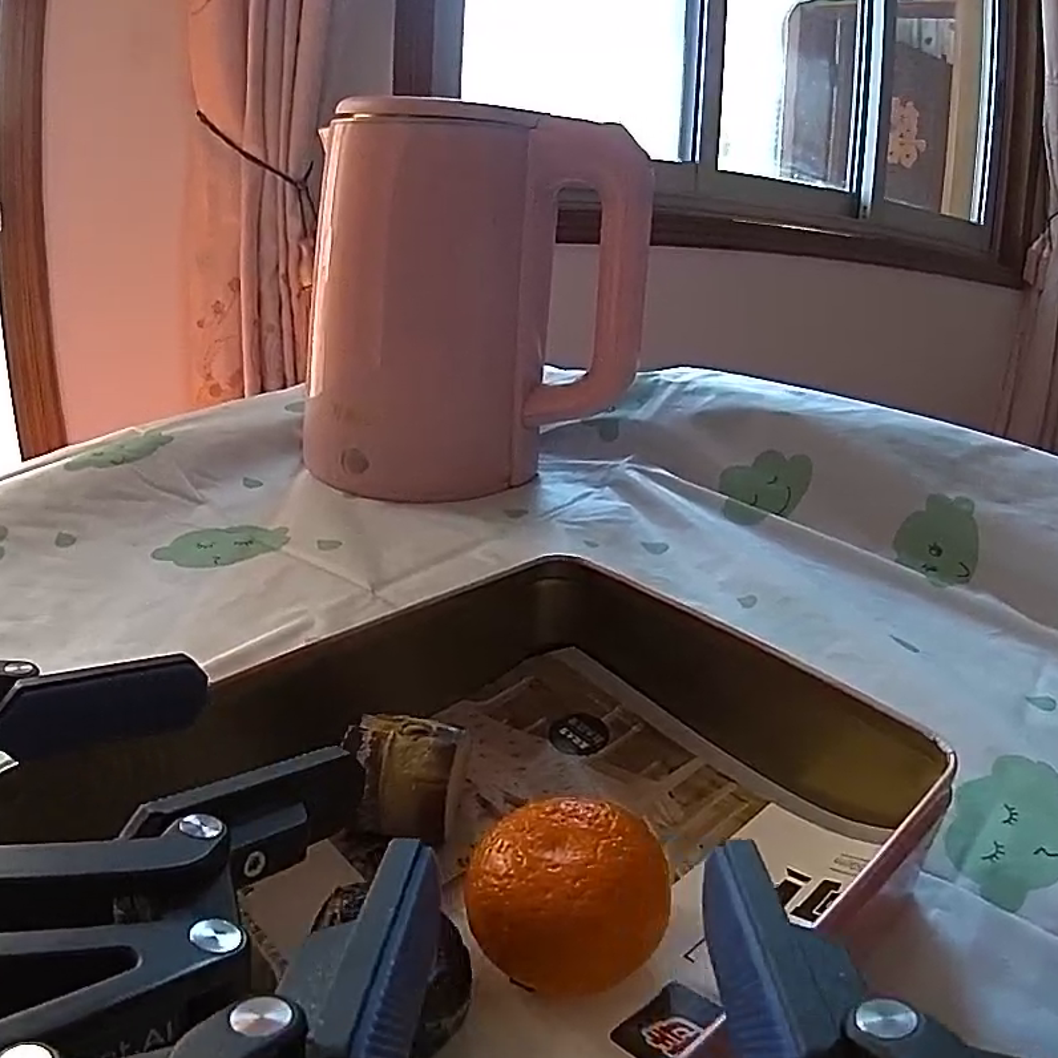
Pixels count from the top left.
Operator: Is the width of the orange @ (566, 883) over 4.2 inches?
[1] No
[2] Yes
Robot: [1]
Operator: In the camera's frame, what displacement brings the pink kettle @ (433, 403) to where the orange @ (566, 883) is? Give left/right, up/down and forward/back.
[1] left by 2.7 inches; up by 6.9 inches; back by 9.5 inches
[2] right by 2.7 inches; down by 6.9 inches; back by 9.5 inches
[3] right by 2.7 inches; up by 6.9 inches; back by 9.5 inches
[4] left by 2.7 inches; down by 6.9 inches; back by 9.5 inches
Robot: [2]
